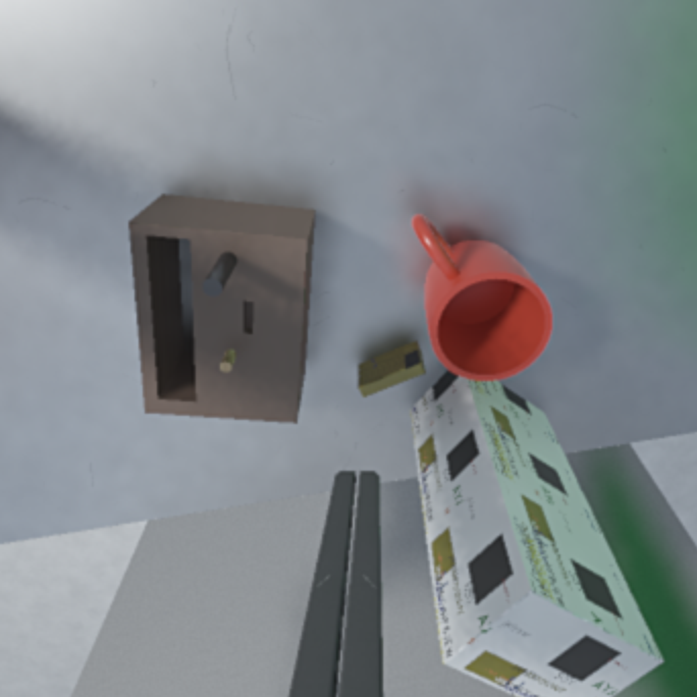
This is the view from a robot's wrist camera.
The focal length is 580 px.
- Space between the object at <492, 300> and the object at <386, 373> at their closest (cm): 2.3 centimetres
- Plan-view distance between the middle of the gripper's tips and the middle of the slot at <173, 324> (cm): 14.4 centimetres
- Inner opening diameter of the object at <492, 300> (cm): 7.0 centimetres
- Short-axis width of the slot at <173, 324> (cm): 2.6 centimetres
